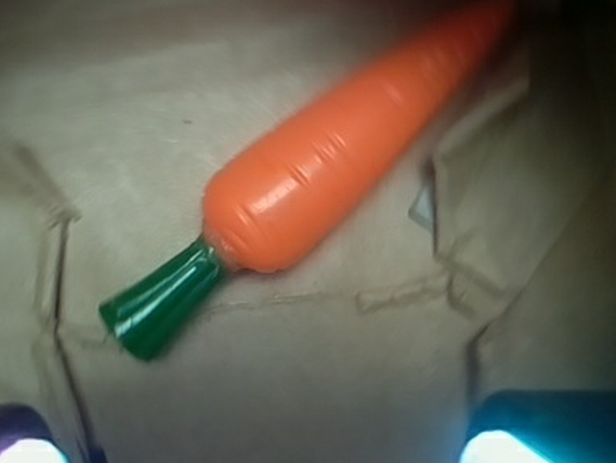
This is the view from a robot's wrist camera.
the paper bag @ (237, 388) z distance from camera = 137 mm
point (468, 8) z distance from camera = 147 mm
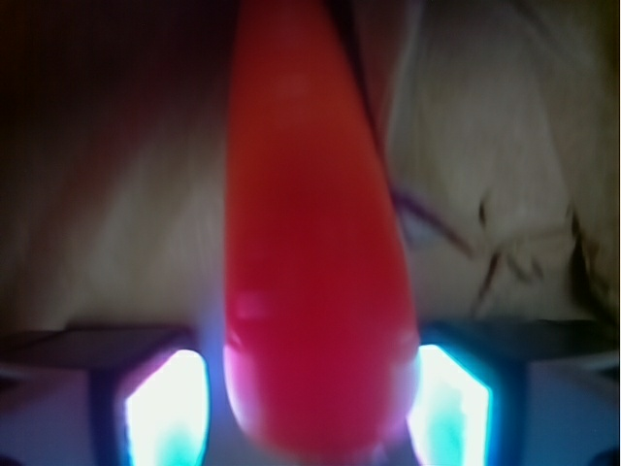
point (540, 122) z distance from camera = 74 mm
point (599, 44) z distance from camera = 67 mm
